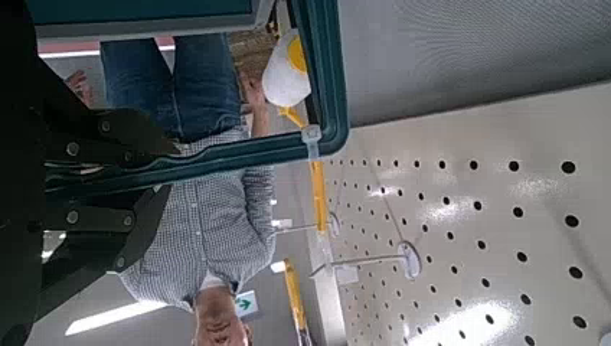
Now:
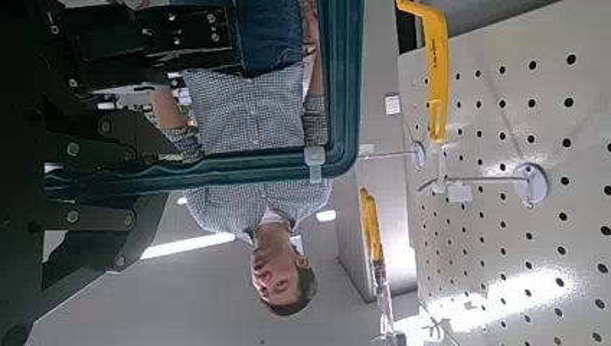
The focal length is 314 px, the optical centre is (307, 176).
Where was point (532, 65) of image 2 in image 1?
[397, 162]
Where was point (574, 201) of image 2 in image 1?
[437, 276]
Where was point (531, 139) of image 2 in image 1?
[404, 221]
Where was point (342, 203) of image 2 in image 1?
[295, 253]
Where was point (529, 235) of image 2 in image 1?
[416, 304]
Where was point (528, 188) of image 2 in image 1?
[407, 263]
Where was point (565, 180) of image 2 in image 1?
[429, 259]
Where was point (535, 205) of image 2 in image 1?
[415, 278]
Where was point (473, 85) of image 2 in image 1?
[362, 171]
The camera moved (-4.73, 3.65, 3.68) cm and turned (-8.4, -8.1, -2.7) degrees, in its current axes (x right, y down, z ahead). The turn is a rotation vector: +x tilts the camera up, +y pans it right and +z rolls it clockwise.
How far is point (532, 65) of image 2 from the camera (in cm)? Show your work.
In image 1: (397, 162)
Lens distortion: small
Corrected for the turn = (397, 162) rotated by (8.4, 8.1, 2.7) degrees = (451, 119)
Shift in x = 451 - 532 = -81 px
Pixels from centre = 451 - 307 = 144 px
Depth = (focal length * move right - pixels from centre * move ahead) / shift = (314 * (-4.73) - 144 * 3.68) / (-81) = (-1485.22 - 529.92) / (-81) = -2015.14 / (-81) = 24.9 cm
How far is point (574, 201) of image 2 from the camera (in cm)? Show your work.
In image 1: (437, 276)
Lens distortion: small
Corrected for the turn = (437, 276) rotated by (8.4, 8.1, 2.7) degrees = (482, 239)
Shift in x = 482 - 574 = -92 px
Pixels from centre = 482 - 307 = 175 px
Depth = (focal length * move right - pixels from centre * move ahead) / shift = (314 * (-4.73) - 175 * 3.68) / (-92) = (-1485.22 - 644) / (-92) = -2129.22 / (-92) = 23.1 cm
